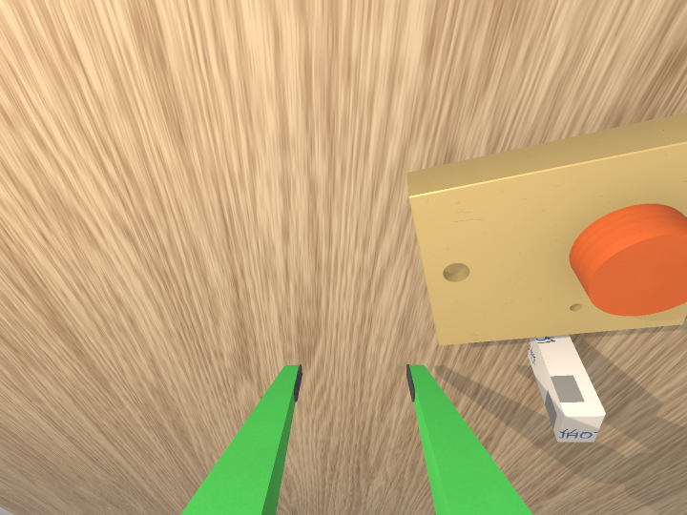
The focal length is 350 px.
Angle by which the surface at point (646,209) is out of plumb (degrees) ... 0
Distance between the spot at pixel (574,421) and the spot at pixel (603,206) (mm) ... 109
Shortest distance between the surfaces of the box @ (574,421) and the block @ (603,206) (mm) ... 17
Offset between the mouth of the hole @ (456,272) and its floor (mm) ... 6
